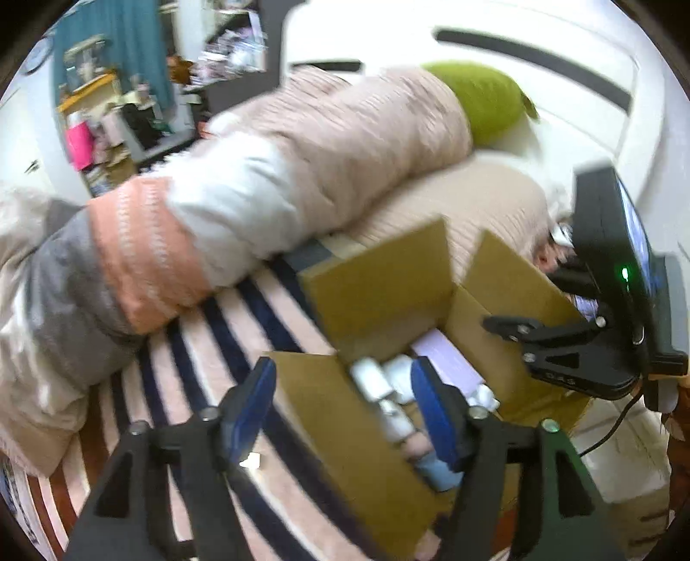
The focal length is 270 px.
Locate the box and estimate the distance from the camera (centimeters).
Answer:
(379, 293), 20.5 centimeters

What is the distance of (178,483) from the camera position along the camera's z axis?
0.662ft

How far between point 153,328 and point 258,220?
226 millimetres

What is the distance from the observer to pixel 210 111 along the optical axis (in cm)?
94.1

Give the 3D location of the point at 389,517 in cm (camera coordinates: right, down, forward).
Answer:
(2.4, 11.8, 10.0)

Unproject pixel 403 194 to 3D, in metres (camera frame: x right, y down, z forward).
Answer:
(0.098, -0.161, 0.410)

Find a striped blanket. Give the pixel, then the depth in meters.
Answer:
(193, 367), 0.306 meters

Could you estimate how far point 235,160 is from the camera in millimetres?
279

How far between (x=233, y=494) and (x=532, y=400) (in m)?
0.324

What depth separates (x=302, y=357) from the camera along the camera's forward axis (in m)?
0.175

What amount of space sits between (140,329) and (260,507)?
0.279 m

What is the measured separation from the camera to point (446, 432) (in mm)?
75

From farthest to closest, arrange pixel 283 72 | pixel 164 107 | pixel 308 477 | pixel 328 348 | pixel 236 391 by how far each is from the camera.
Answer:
pixel 164 107 → pixel 283 72 → pixel 328 348 → pixel 308 477 → pixel 236 391

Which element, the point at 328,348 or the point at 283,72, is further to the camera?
the point at 283,72

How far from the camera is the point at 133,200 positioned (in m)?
0.238

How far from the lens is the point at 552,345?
13.7 centimetres

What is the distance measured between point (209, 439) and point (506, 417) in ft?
0.986

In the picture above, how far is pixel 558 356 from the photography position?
0.408 ft

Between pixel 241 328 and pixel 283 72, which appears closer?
pixel 241 328
